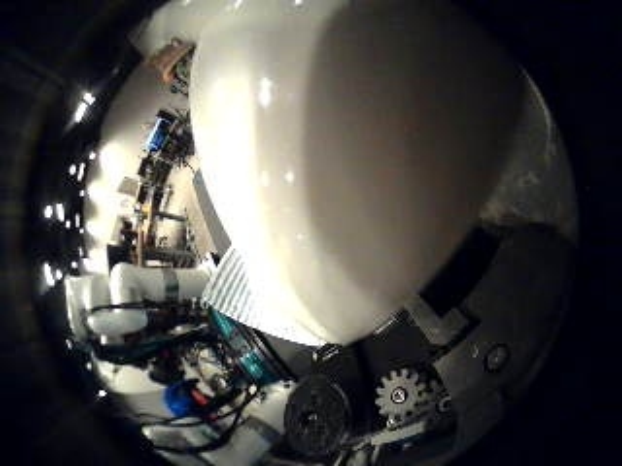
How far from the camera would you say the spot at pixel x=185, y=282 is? 0.338 m
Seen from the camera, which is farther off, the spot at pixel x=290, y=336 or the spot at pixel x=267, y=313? the spot at pixel x=267, y=313
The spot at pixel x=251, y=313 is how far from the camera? 0.215 m
